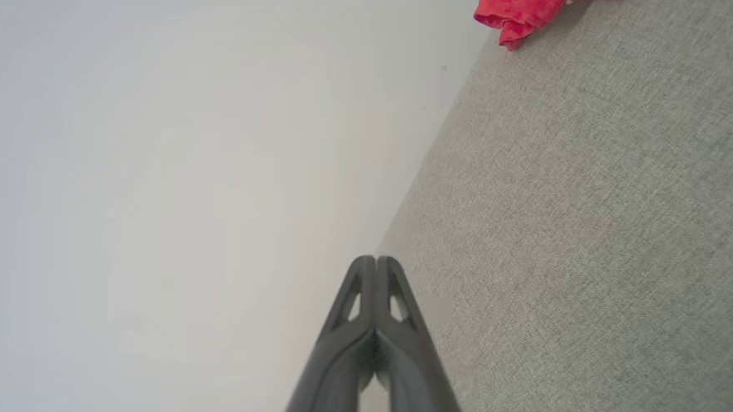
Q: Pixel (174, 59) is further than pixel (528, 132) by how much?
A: 24 centimeters.
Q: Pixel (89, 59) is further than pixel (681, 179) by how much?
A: 31 centimeters.
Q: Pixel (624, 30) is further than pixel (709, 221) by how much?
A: 6 centimeters.
